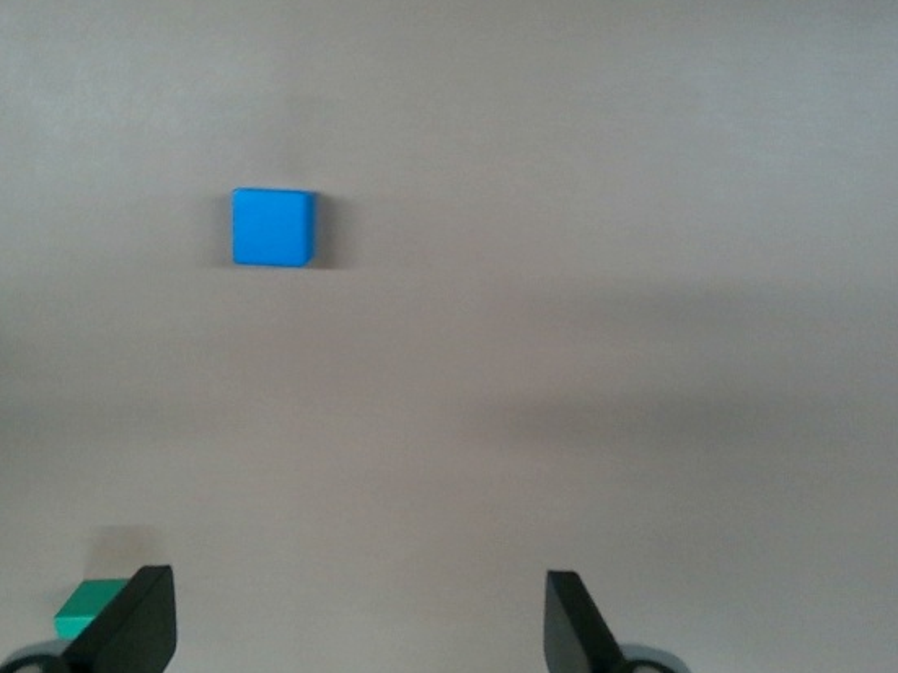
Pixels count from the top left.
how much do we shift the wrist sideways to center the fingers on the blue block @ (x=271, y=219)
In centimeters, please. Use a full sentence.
Compared with the fingertips, the blue block @ (x=271, y=219) sits off to the side by 7.6cm to the left.

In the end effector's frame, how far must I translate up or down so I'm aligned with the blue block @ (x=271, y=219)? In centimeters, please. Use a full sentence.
The up/down move of the end effector in its own frame that lines it up with the blue block @ (x=271, y=219) is 12.0cm up.

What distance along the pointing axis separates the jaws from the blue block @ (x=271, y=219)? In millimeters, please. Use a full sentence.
The blue block @ (x=271, y=219) lies ahead of the gripper tips, along the gripper axis, by 265mm.

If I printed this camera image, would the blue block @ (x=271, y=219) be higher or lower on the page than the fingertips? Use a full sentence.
The blue block @ (x=271, y=219) is higher in the camera image.

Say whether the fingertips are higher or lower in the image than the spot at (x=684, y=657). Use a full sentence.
The fingertips are higher in the image.

